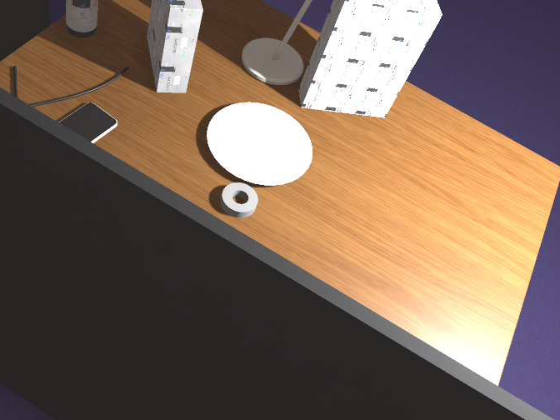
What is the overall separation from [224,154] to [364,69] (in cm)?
34.6

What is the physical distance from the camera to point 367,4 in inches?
48.99

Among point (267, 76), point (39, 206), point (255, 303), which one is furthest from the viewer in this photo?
point (267, 76)

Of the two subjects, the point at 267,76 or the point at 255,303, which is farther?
the point at 267,76

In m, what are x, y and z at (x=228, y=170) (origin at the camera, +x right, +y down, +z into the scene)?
(-0.099, -0.076, 1.276)

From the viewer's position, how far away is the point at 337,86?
4.630ft

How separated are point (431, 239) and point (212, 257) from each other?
653 mm

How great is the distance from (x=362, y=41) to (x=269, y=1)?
1.58 metres

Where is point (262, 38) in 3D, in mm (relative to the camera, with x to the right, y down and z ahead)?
(-39, -395, 1530)

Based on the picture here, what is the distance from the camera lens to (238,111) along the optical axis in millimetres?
1381

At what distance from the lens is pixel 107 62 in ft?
4.54

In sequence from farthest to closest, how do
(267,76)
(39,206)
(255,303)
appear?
(267,76)
(39,206)
(255,303)

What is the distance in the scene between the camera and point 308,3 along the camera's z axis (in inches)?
52.98

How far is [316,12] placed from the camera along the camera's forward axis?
282.0 cm

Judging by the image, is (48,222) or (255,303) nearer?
(255,303)

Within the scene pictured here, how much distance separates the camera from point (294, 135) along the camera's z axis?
1385 millimetres

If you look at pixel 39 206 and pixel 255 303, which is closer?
pixel 255 303

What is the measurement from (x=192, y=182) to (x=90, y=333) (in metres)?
0.33

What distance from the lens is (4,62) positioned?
1.31 metres

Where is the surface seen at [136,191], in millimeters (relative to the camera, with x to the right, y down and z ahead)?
(-170, -22, 784)

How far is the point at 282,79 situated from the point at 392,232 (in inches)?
16.73

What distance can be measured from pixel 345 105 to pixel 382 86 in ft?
0.30

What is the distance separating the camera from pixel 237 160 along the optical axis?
4.302 feet
